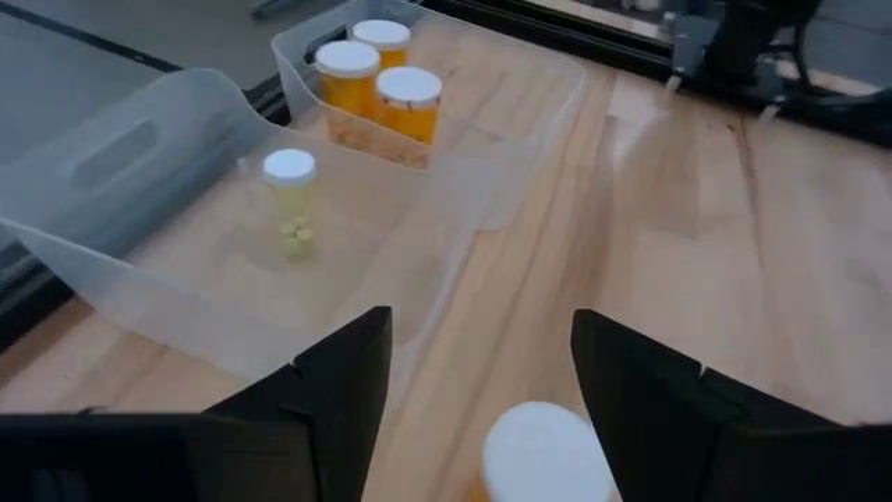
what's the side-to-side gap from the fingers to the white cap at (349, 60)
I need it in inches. 3.2 in left.
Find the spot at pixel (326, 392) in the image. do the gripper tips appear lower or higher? Higher.
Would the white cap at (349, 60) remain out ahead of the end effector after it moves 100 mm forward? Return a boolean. True
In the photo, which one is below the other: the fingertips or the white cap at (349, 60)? The fingertips.
